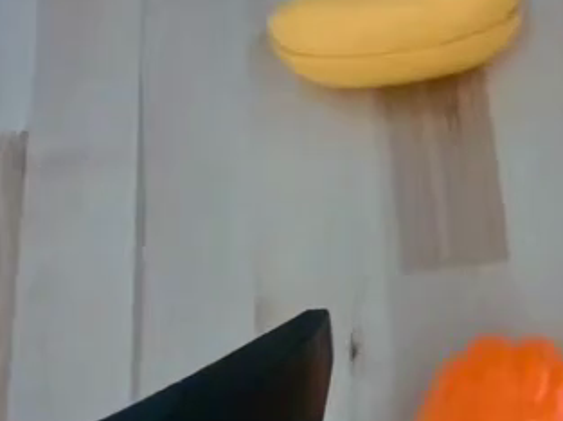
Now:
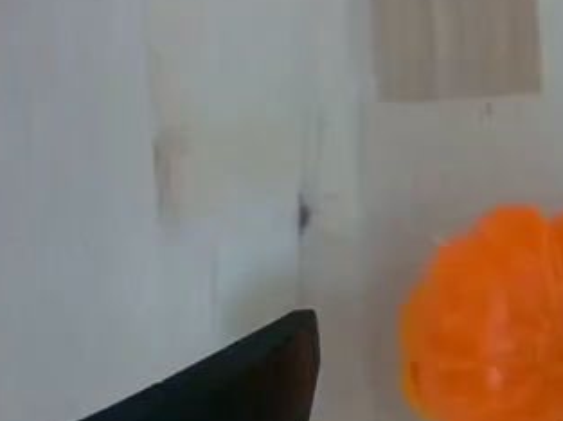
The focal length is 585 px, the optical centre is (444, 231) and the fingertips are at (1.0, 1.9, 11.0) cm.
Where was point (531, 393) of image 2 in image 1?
out of view
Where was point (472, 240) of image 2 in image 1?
[460, 359]
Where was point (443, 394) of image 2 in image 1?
out of view
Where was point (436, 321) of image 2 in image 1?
[439, 413]
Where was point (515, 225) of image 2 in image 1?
[486, 348]
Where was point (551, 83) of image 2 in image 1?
[515, 253]
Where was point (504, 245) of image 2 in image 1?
[479, 361]
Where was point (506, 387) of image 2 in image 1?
out of view
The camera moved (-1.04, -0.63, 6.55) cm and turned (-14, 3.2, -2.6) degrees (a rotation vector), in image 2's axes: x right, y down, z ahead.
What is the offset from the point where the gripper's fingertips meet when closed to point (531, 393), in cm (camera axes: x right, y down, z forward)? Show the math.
Same point in image 1: out of view, so can't triangulate
Depth ≈ 9.8 cm
Right of the camera = (x − centre x) × depth / focal length = (531 − 444) × 9.8 / 585 = 1.5 cm
Down from the camera = (y − centre y) × depth / focal length = (393 − 231) × 9.8 / 585 = 2.7 cm
Offset = (right, down, depth) − fingertips = (1.5, 2.7, 9.8) − (1.0, 1.9, 11.0) = (0.5, 0.8, -1.2) cm
Between the fingers? yes
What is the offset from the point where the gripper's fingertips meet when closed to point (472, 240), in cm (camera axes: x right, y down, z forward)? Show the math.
Same point in image 1: (460, 359)
Lens distortion: small
With the camera's turn undone = (460, 359) rotated by (14, -3.2, 2.6) degrees = (425, 214)
Shift in x = 425 − 472 = -47 px
Pixels from centre = 425 − 444 = -19 px
Depth = (focal length × move right − pixels from centre × move ahead) / shift = (585 × (-1.04) − (-19) × 6.55) / (-47) = (-608.4 − (-124.45)) / (-47) = -483.95 / (-47) = 10.3 cm
Right of the camera = (x − centre x) × depth / focal length = (472 − 444) × 10.3 / 585 = 0.5 cm
Down from the camera = (y − centre y) × depth / focal length = (240 − 231) × 10.3 / 585 = 0.2 cm
Offset = (right, down, depth) − fingertips = (0.5, 0.2, 10.3) − (1.0, 1.9, 11.0) = (-0.5, -1.7, -0.7) cm
Between the fingers? no
